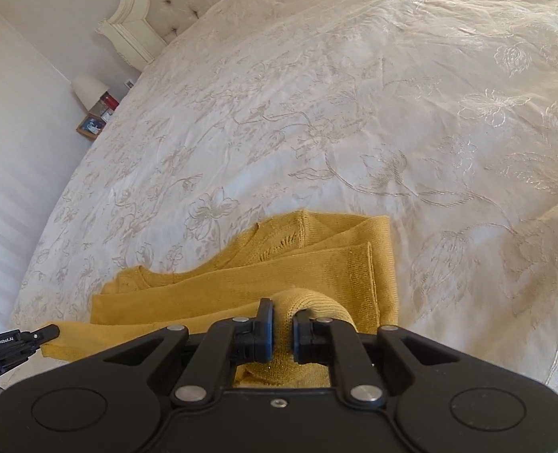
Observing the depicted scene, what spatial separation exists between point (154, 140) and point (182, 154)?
0.687ft

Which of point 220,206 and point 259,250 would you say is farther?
point 220,206

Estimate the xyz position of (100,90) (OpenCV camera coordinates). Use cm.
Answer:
(-111.0, -86.2, 147.2)

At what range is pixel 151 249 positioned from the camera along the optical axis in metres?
0.375

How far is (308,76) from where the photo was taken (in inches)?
16.06

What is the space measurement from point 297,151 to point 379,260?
16.2 cm

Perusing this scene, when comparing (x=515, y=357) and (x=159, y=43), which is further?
(x=159, y=43)

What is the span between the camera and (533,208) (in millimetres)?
145

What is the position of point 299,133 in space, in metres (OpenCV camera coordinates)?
(0.023, -0.108, 0.331)

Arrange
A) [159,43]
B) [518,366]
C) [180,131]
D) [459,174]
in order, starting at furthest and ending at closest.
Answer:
[159,43], [180,131], [459,174], [518,366]

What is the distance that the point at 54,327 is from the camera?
0.869 feet

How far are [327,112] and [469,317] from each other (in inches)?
10.49

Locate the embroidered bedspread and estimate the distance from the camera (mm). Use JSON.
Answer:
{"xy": [436, 135], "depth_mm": 224}

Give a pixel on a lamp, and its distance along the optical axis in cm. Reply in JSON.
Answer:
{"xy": [92, 100], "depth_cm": 146.9}

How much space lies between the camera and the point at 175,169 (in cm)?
46.4

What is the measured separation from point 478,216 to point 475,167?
0.149 feet

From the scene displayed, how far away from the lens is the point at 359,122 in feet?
0.943

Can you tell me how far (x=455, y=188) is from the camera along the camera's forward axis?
193 mm

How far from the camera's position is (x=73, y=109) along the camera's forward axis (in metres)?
1.548
